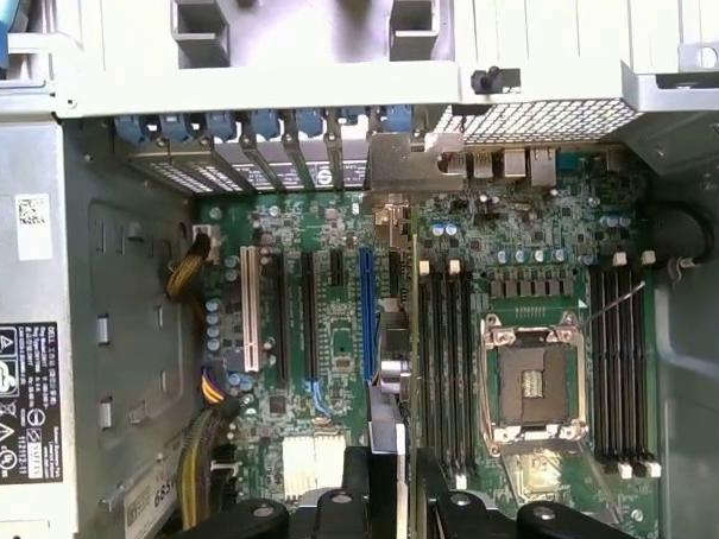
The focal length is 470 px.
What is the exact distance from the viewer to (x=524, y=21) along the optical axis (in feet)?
1.185

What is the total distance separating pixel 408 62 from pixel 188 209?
203mm

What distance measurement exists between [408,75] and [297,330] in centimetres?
19.9

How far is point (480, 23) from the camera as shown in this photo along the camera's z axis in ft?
1.180

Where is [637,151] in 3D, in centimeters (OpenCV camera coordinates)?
(17.0, -7.2, 28.8)

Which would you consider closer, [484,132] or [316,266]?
[484,132]

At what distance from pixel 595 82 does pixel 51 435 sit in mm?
257

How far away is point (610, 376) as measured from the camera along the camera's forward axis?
32.9 centimetres

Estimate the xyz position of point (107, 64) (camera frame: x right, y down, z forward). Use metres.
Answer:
(-0.191, -0.156, 0.352)

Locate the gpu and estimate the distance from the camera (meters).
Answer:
(389, 431), 0.125 meters

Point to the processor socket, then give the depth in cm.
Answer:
(531, 388), 33.2 cm

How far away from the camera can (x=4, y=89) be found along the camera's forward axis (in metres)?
0.183

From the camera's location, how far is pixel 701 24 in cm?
36.4

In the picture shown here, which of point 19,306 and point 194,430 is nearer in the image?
point 19,306

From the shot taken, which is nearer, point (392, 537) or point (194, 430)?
point (392, 537)

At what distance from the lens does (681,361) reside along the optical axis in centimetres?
31.6

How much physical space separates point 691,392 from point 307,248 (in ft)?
0.898

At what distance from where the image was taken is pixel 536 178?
1.006 ft

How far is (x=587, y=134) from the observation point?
291 mm
